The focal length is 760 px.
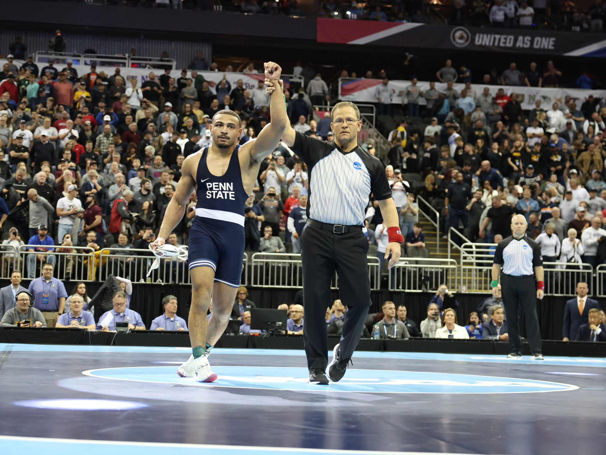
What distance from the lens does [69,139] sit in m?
16.0

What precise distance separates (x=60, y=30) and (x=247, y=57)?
6.61 m

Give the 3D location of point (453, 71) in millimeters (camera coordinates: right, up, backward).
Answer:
(4720, 4899, -23708)

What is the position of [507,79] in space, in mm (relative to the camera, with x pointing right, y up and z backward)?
(6511, 4694, -24080)

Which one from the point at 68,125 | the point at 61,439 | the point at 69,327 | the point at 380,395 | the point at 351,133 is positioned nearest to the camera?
the point at 61,439

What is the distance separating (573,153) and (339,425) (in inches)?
728

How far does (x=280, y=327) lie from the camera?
11.2 metres

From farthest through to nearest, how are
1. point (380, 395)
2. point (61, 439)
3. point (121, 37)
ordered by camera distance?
point (121, 37), point (380, 395), point (61, 439)

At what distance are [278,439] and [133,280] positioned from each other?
11095mm

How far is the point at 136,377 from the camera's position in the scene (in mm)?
4875

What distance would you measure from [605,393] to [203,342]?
2671 millimetres

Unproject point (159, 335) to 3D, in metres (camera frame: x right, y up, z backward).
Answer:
(-2.03, -1.52, -10.67)

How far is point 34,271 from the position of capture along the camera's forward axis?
1258 centimetres

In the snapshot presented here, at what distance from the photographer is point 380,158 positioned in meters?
20.7

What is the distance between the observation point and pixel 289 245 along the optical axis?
48.1ft

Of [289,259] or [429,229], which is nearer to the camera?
[289,259]

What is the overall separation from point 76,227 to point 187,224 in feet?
6.64

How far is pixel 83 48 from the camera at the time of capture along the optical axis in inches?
967

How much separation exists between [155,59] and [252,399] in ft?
68.6

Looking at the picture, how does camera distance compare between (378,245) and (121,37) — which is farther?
(121,37)

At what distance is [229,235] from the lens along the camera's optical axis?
5231 mm

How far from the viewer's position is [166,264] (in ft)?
44.6

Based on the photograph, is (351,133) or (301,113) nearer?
(351,133)
